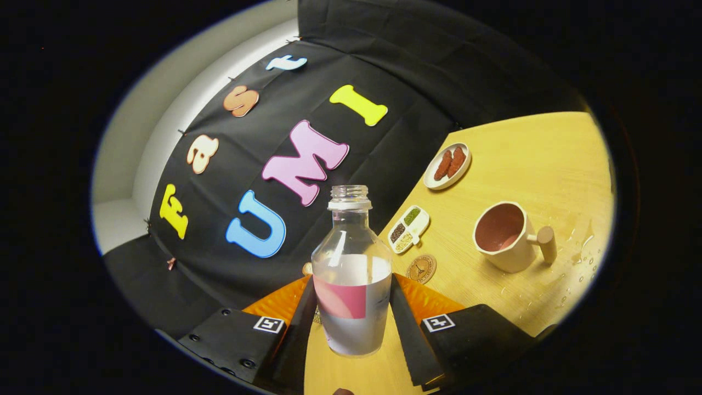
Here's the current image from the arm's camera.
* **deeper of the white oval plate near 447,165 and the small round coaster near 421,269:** the white oval plate
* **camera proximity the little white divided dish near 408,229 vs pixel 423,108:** the little white divided dish near 408,229
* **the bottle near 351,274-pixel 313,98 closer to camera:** the bottle near 351,274
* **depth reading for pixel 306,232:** 760 millimeters
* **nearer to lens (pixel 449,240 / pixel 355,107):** pixel 449,240
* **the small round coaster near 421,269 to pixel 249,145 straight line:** 901 millimeters
